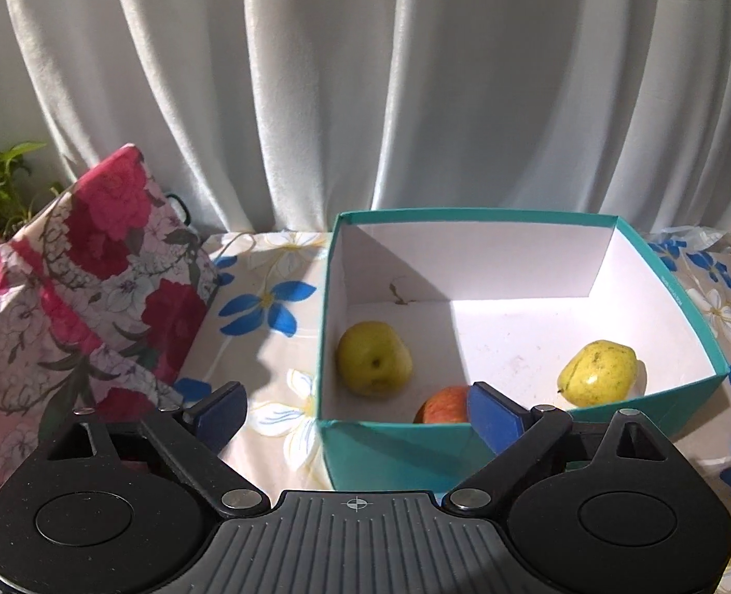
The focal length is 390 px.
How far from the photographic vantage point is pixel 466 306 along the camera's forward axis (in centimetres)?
39.3

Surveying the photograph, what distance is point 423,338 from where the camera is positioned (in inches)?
14.27

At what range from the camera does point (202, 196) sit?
476 mm

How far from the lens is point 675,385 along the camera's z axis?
24.2 cm

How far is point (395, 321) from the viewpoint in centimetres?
38.1

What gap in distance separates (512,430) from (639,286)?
298 millimetres

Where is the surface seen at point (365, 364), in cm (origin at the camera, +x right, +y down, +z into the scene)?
(0.0, 4.9, 27.9)

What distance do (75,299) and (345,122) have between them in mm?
327

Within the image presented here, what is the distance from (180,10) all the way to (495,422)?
45.5 cm

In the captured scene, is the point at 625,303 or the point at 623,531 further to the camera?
the point at 625,303

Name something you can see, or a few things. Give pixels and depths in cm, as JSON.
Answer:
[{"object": "yellow-green apple", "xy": [374, 358], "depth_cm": 28.1}, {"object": "pink flowered cloth bag", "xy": [69, 282], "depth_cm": 25.2}, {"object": "yellow pear", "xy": [597, 373], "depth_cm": 26.5}, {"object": "teal box", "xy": [687, 308], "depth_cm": 23.4}, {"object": "red apple", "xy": [443, 407], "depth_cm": 24.3}]

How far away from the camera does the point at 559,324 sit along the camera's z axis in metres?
0.37

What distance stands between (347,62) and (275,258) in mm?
246

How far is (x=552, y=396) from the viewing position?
12.00 inches

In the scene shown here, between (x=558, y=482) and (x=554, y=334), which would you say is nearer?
(x=558, y=482)

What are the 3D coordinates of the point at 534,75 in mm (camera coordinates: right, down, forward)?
(200, -258, 370)

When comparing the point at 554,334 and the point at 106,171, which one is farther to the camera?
the point at 554,334

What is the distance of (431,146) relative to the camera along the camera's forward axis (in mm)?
423
